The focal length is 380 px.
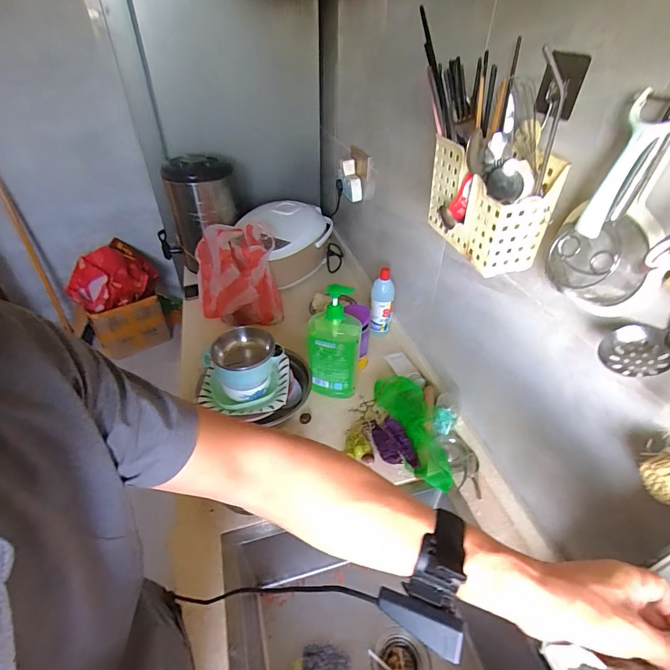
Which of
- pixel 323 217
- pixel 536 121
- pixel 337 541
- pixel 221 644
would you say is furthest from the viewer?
pixel 323 217

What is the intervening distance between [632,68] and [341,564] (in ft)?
2.970

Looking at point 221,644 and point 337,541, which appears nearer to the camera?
point 337,541

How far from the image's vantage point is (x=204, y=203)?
1.164 m

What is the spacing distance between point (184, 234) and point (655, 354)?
1258mm

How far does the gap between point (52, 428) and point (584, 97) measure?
1.954ft

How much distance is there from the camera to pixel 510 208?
1.476 ft

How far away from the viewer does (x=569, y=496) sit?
57.4cm

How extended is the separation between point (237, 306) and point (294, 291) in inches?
10.18

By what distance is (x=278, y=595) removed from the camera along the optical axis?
0.753 m

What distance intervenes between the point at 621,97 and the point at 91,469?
0.591 m

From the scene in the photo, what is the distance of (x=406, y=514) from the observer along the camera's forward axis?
0.313 metres

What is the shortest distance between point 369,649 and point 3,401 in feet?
2.512

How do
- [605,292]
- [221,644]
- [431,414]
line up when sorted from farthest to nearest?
[431,414] → [221,644] → [605,292]

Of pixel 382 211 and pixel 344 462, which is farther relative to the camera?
pixel 382 211

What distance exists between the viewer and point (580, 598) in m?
0.272

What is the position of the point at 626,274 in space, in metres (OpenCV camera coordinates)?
(0.308, -0.064, 0.398)

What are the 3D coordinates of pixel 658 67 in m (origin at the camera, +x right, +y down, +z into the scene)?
(0.304, -0.252, 0.354)

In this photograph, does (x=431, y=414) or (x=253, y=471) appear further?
(x=431, y=414)

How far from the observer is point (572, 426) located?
55.6cm

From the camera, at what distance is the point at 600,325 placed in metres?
0.461

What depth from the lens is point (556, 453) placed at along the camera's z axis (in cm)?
60.0

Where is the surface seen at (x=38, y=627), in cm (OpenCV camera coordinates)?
(-18.2, 17.9, 23.0)
